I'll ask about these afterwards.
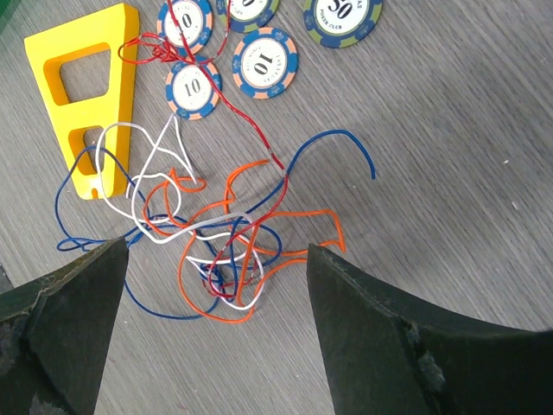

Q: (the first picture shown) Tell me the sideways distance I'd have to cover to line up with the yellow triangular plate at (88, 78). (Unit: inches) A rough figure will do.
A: left by 4 inches
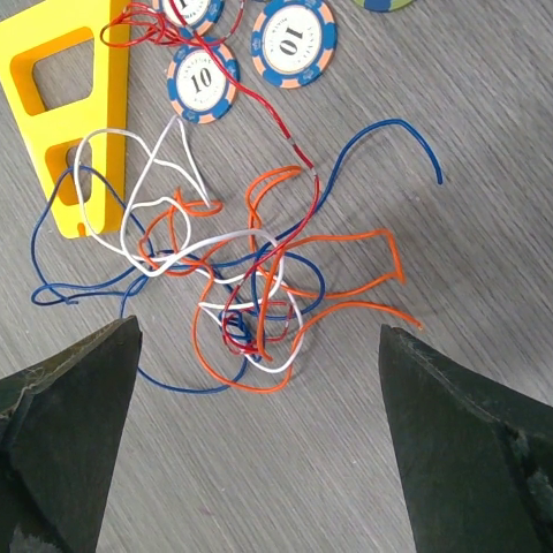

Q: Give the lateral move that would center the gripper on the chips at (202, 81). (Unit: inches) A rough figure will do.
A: left by 1 inch
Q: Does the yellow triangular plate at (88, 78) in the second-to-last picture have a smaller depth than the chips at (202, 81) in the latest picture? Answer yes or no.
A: no
